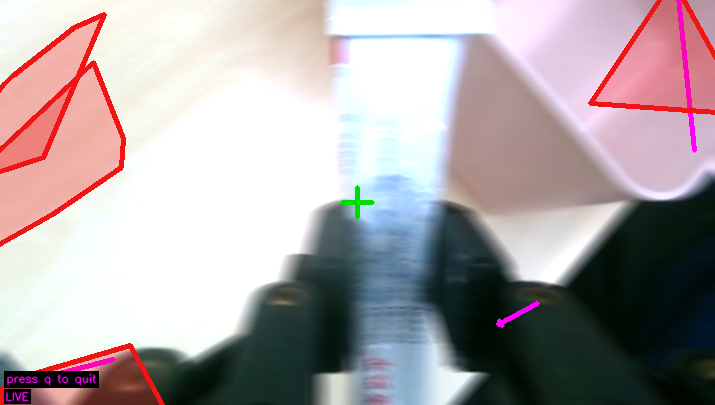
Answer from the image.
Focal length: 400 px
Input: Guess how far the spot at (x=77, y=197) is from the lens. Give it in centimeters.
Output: ~23.7 cm
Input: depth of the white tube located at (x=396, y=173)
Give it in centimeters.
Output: ~9.2 cm
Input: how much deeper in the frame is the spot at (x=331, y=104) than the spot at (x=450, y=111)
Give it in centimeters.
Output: ~5.6 cm
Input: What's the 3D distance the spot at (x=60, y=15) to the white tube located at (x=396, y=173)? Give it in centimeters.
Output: ~27.3 cm
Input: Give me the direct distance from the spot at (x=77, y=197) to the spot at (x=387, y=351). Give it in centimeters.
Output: ~22.8 cm
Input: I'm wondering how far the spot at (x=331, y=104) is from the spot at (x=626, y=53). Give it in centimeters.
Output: ~23.6 cm
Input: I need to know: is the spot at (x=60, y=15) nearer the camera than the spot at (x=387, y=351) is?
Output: no
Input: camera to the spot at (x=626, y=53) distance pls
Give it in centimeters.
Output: ~30.7 cm
